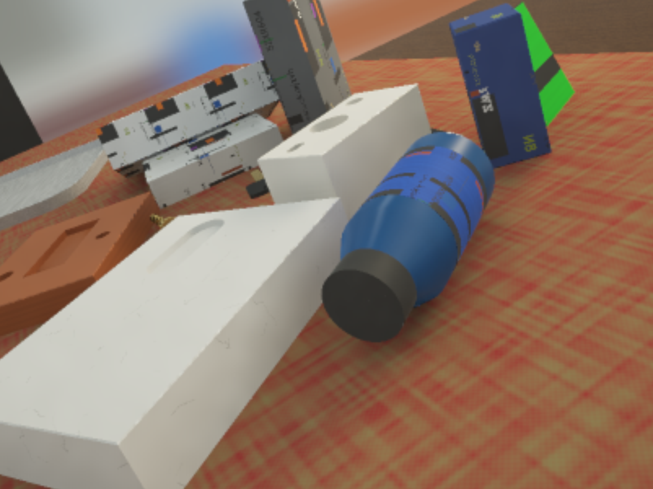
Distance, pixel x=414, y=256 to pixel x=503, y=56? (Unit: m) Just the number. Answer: 0.139
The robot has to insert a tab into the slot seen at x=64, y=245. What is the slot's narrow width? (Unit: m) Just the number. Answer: 0.029
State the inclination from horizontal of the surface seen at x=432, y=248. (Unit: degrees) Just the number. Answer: 75
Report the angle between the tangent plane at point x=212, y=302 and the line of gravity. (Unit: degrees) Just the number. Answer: 90
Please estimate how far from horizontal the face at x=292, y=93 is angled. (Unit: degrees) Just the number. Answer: 90
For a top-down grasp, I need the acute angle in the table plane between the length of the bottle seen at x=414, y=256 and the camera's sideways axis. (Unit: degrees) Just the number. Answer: 63
